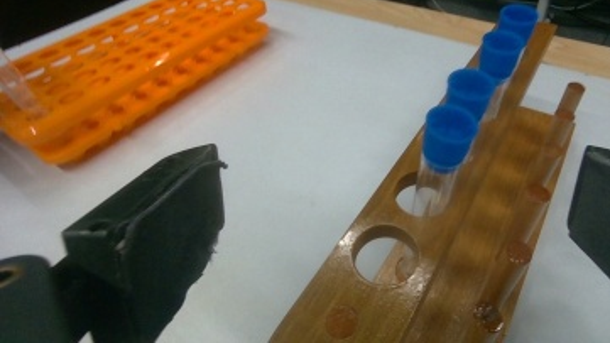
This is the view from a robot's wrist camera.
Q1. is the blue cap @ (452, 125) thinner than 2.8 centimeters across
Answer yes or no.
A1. yes

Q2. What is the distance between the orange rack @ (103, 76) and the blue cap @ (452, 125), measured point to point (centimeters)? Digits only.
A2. 30.3

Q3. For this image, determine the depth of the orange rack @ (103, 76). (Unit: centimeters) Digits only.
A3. 30.0

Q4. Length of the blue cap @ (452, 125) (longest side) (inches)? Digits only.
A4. 0.9

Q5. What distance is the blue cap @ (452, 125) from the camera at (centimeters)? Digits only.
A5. 11.9

